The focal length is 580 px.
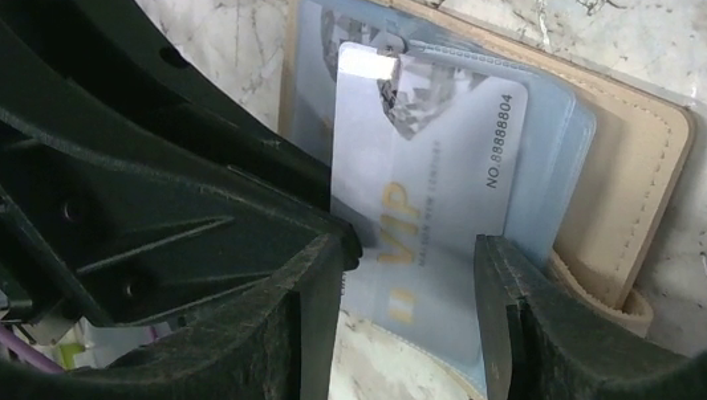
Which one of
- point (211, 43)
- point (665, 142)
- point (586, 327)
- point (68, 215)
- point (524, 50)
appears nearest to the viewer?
point (586, 327)

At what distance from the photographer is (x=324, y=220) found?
6.32 inches

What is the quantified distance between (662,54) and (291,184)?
10.9 cm

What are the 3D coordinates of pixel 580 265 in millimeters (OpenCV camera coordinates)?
(52, 15, 127)

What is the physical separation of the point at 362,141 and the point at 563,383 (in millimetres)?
105

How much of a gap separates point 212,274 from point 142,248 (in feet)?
0.068

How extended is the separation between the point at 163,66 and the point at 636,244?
141 mm

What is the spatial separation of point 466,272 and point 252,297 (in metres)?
0.069

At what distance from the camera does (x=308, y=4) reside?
19.5 cm

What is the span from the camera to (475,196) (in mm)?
143

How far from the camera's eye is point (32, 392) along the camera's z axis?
0.142ft

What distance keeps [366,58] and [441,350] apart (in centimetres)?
8.6

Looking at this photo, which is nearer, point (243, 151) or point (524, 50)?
point (524, 50)

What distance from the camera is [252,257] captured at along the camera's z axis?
0.554 ft

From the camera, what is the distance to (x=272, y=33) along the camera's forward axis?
0.250 metres

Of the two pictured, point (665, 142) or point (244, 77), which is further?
point (244, 77)

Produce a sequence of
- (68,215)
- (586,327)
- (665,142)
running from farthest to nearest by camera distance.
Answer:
1. (68,215)
2. (665,142)
3. (586,327)

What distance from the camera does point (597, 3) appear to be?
11.7 centimetres

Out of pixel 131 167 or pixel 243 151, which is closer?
pixel 131 167

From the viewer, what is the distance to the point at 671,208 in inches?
4.34

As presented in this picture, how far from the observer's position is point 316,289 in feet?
0.395

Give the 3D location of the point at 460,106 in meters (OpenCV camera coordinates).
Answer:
(0.026, -0.023, 0.138)

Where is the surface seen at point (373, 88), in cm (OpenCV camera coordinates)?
(0.6, -3.0, 15.2)
